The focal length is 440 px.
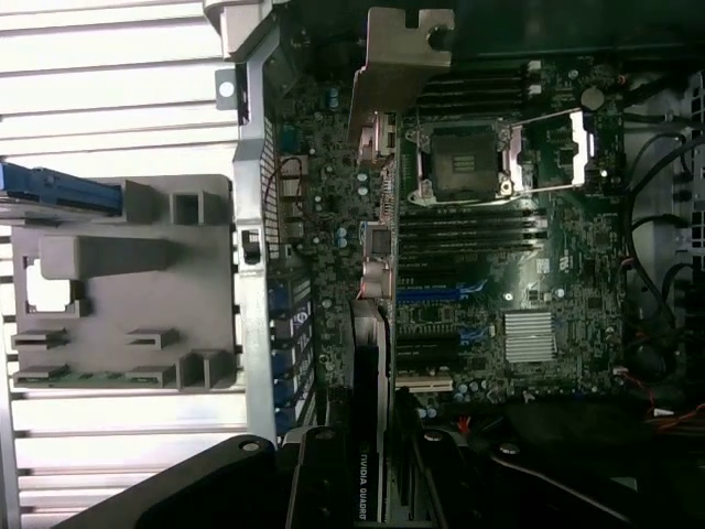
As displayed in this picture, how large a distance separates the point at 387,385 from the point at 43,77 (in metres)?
0.481

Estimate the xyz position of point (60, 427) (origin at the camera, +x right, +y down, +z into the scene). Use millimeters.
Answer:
(-298, 161, 438)

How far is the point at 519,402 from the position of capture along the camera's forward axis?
38.5 cm

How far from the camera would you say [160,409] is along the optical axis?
43.1 centimetres

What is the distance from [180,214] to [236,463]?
1.086 ft

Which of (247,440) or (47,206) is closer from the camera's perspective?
(247,440)

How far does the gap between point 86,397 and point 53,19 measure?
14.73 inches

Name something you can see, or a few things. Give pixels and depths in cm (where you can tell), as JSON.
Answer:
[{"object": "black-and-silver computer case", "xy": [256, 219], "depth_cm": 24.9}, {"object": "slatted metal worktop", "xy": [110, 66], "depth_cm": 41.7}, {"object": "pale silvery bracket", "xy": [409, 66], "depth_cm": 11.4}, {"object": "square metal processor socket", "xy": [458, 165], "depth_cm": 38.6}, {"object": "grey moulded holder", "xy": [133, 276]}, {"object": "green motherboard", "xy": [529, 276], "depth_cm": 39.1}]

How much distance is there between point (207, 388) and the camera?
0.385 m

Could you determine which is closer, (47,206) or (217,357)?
(47,206)

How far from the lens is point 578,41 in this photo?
0.357 metres

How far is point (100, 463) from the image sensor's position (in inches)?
17.19

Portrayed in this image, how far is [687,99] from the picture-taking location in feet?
1.271

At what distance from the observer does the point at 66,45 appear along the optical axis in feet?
1.373

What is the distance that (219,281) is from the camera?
0.419 m

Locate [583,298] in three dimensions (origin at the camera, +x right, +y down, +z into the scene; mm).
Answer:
(210, 26, 390)

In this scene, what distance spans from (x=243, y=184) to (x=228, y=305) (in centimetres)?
20.0

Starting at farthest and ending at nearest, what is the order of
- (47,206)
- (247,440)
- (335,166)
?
(335,166) > (47,206) > (247,440)
